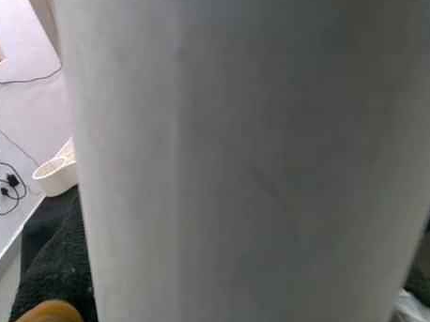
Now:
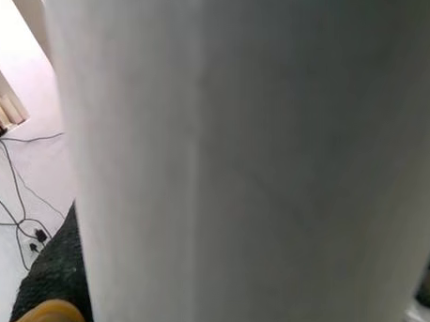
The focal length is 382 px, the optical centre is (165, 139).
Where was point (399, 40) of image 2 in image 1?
out of view
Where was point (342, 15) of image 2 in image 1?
out of view
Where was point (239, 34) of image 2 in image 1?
out of view
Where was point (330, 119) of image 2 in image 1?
out of view
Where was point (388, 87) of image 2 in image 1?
out of view
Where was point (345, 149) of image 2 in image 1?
out of view
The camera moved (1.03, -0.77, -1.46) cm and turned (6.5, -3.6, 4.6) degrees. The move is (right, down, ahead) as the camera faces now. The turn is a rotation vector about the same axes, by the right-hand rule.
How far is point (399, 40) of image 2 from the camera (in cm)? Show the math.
Same point in image 1: out of view, so can't triangulate
Depth ≈ 4.0 cm
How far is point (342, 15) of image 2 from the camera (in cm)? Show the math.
Same point in image 1: out of view, so can't triangulate
Depth ≈ 3.9 cm
